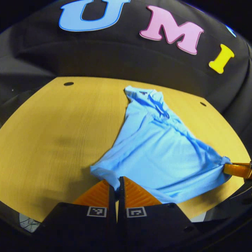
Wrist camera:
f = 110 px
From where the picture was taken, the spot at x=93, y=164 is about 19cm away.
Relative to the camera, the blue shirt at x=160, y=147 sits at a depth of 25cm.
Of the spot at x=88, y=56 and the spot at x=159, y=113, the one sitting further away is the spot at x=88, y=56.
Looking through the camera, the spot at x=100, y=94 is about 41cm away.
Depth-wise, the spot at x=44, y=89 exceeds the spot at x=47, y=112 by 11cm.
